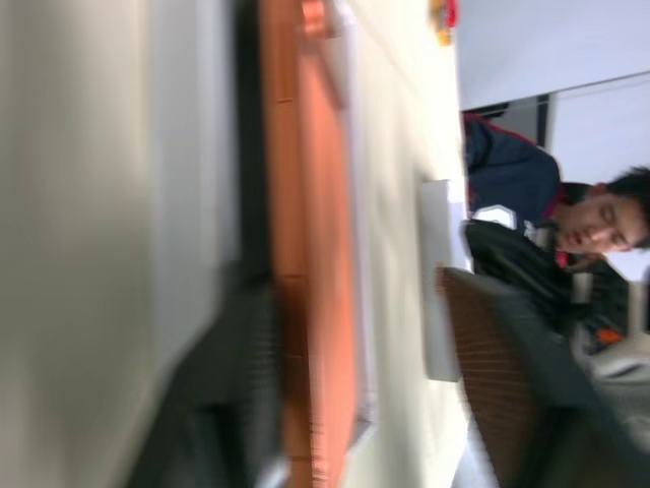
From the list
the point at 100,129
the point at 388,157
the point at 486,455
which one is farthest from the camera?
the point at 388,157

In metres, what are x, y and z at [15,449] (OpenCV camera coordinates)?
(-0.061, 0.040, 0.077)

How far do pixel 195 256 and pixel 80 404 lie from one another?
0.136 ft

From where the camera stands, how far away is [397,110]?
33.6cm

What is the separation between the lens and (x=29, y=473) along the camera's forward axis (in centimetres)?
7.9

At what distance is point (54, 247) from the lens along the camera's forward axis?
85mm

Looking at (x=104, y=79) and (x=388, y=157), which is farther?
(x=388, y=157)

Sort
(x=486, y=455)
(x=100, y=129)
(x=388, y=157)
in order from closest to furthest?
(x=486, y=455) → (x=100, y=129) → (x=388, y=157)

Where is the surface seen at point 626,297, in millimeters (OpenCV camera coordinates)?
(166, 28, 218)

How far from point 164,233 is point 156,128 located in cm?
2.8

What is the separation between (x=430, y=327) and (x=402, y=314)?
63mm

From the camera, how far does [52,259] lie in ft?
0.276

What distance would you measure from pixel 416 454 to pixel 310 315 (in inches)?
11.36

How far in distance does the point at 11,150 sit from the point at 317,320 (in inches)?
2.86

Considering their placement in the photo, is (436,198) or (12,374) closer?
(12,374)

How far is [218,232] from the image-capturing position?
102mm

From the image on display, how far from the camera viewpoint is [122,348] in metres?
0.096

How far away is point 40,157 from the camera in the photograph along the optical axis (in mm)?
83

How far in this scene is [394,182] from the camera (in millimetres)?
311

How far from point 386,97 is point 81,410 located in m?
0.290

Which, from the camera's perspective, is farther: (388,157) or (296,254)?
(388,157)

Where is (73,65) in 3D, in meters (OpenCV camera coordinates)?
(-0.057, -0.041, 0.090)

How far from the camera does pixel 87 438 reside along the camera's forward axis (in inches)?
3.50
